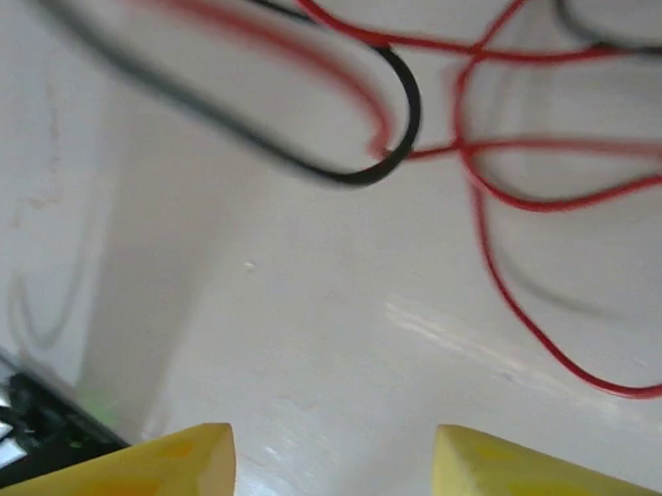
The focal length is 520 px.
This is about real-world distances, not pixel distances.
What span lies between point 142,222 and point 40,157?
0.10 metres

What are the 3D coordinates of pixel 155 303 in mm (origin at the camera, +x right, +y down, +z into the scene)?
(-101, 32, 300)

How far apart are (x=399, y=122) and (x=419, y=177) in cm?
2.2

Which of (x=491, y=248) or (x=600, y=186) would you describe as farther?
(x=491, y=248)

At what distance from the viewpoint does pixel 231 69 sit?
0.23 metres

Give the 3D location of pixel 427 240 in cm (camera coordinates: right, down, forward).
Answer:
(3.7, -0.3, 20.2)

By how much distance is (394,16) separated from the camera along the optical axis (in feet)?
0.62

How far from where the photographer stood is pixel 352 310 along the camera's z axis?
22.8cm

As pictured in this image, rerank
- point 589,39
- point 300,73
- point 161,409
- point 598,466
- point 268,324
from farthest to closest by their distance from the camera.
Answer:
point 161,409, point 268,324, point 300,73, point 598,466, point 589,39

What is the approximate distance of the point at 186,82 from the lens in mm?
251

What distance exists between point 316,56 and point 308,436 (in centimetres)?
17.8

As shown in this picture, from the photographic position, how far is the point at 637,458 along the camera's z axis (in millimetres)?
177

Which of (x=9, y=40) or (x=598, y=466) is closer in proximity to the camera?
(x=598, y=466)

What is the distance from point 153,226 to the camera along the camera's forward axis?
286 millimetres

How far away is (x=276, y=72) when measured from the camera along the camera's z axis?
222mm

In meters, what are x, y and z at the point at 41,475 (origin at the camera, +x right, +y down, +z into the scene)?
(-0.185, 0.145, 0.325)

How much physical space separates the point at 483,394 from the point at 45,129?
295 mm

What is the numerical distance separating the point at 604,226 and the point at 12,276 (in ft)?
1.29

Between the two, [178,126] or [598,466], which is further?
[178,126]

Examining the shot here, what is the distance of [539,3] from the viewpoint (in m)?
0.17

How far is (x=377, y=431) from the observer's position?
234 millimetres

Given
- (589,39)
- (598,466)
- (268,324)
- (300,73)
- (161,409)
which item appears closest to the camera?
(589,39)

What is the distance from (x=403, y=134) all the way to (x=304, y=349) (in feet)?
0.36
